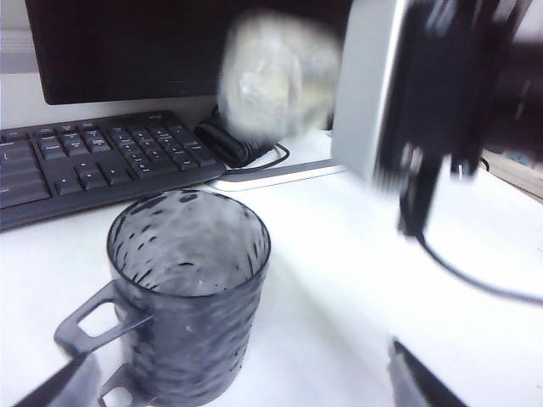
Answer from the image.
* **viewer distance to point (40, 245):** 29 centimeters.
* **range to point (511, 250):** 38 centimeters.
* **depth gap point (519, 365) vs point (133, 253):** 7 centimeters.
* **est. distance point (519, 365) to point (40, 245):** 36 centimeters.
